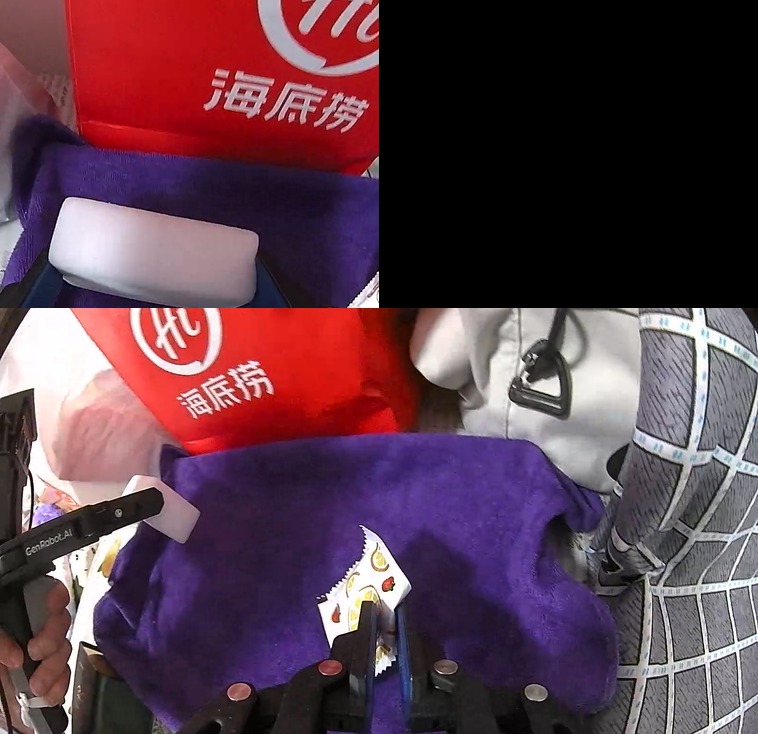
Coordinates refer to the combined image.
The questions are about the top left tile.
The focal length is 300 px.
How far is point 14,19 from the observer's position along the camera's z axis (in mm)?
196

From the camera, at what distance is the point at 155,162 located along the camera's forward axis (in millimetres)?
175

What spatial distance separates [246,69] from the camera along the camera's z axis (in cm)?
13.3

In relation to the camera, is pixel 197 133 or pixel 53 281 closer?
pixel 53 281

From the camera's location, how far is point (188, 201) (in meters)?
0.180

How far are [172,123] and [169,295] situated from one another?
92mm

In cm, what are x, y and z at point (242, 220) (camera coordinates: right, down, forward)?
(3.5, 4.3, 19.1)

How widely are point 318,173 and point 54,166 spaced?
6.82 inches

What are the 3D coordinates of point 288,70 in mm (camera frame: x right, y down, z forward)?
(47, -39, 133)

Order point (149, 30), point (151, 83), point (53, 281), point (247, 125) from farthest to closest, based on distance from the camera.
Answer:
point (247, 125), point (151, 83), point (149, 30), point (53, 281)

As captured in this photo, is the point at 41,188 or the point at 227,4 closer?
the point at 227,4

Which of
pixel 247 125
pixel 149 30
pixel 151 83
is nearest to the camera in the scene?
pixel 149 30

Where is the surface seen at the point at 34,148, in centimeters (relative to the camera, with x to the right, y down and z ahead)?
(-8.7, -0.4, 15.4)

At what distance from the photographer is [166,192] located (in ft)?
0.579

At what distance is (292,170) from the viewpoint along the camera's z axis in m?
0.195

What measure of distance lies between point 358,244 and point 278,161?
107mm

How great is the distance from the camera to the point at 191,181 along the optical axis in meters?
0.181

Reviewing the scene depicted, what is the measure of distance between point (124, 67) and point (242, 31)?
0.055m

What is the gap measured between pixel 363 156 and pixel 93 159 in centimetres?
18.9

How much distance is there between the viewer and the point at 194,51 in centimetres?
12.4

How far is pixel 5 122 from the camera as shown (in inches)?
5.45

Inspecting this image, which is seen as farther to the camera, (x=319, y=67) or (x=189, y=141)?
(x=189, y=141)

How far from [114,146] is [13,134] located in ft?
0.197
